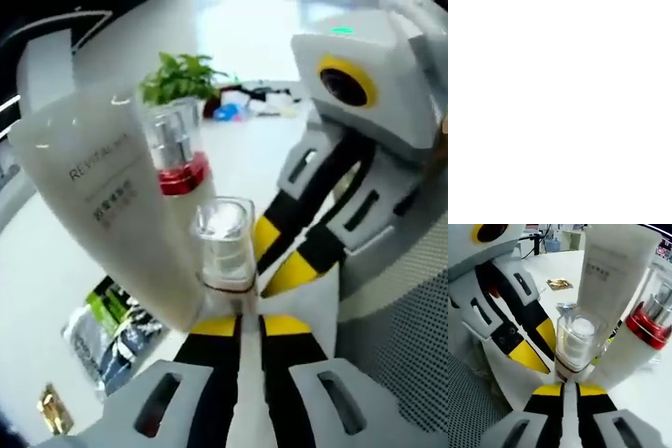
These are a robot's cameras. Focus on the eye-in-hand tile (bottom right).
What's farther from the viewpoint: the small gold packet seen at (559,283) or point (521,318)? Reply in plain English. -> Of the small gold packet seen at (559,283) and point (521,318), the more remote from the camera is the small gold packet seen at (559,283).
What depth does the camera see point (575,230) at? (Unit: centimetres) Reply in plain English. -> The depth of point (575,230) is 244.8 centimetres.
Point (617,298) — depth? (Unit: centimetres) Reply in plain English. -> Measured from the camera, point (617,298) is 8.0 centimetres away.
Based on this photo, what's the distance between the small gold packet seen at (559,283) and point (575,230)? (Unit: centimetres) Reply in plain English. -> The straight-line distance between the small gold packet seen at (559,283) and point (575,230) is 350.8 centimetres.
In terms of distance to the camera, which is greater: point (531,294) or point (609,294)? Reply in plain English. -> For point (531,294) versus point (609,294), the deeper object is point (531,294).
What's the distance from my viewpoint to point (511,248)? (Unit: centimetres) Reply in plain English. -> Point (511,248) is at a depth of 8.8 centimetres.
